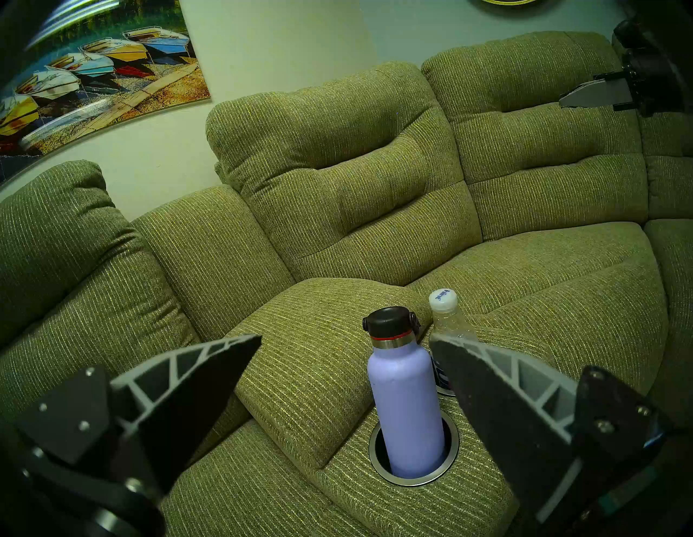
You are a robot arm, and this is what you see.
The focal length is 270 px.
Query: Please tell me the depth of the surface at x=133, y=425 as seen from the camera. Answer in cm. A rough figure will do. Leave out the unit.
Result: 5
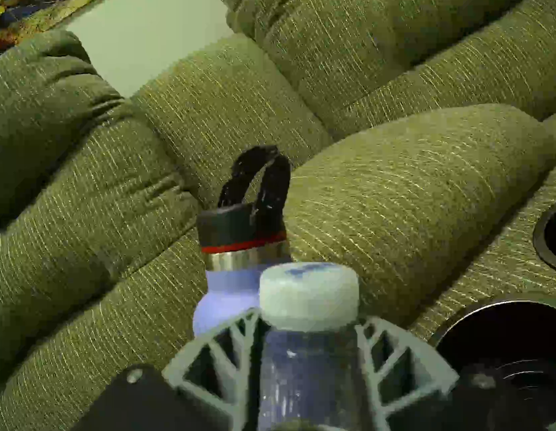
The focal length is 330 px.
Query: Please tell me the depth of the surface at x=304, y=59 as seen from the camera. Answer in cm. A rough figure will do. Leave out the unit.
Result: 60
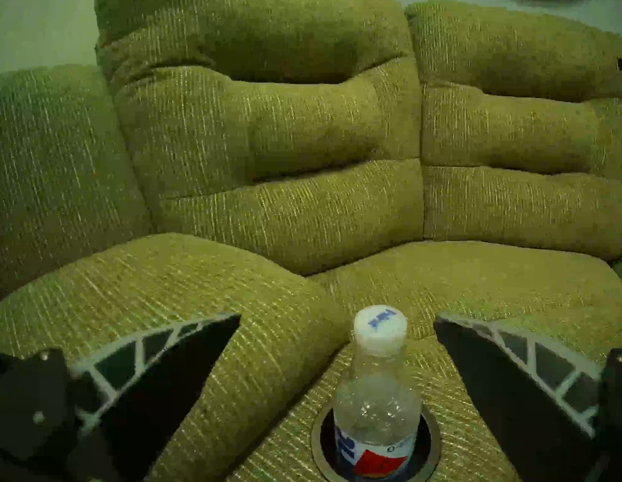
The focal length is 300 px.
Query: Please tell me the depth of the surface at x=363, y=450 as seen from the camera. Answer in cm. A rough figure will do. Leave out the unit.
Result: 20
